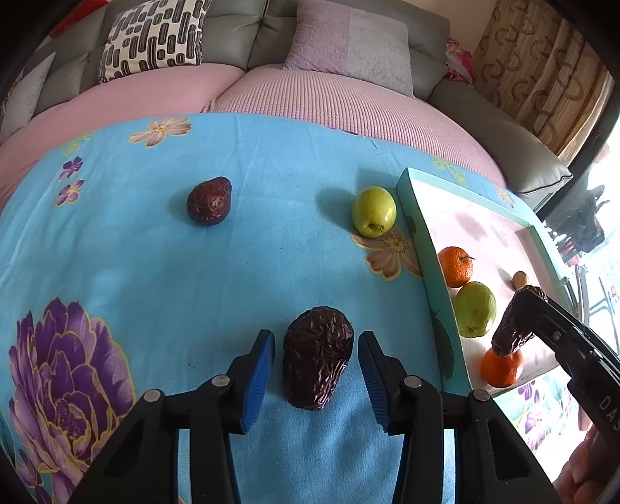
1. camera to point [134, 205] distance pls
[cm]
Approximately 15.6 cm
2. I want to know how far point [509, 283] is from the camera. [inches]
Approximately 8.5 in
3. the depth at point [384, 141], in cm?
Approximately 31.1 cm
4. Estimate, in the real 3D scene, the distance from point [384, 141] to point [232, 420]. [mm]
Approximately 376 mm
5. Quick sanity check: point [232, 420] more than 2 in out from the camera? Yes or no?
Yes
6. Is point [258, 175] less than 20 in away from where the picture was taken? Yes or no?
Yes
